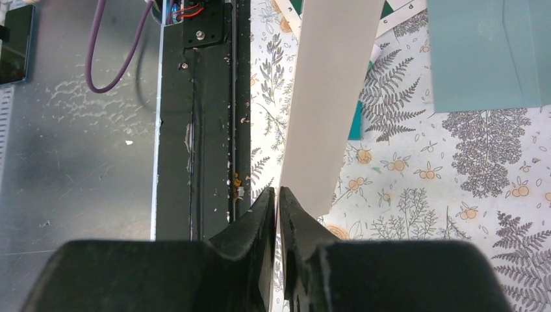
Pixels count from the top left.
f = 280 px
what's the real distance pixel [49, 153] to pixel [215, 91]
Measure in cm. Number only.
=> 33.6
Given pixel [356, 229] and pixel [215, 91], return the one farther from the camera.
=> pixel [215, 91]
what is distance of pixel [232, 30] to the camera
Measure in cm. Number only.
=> 44.2
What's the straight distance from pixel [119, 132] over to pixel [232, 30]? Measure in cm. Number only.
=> 25.0
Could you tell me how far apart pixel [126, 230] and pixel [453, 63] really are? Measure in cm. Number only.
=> 52.0
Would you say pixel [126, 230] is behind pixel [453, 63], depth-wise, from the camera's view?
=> yep
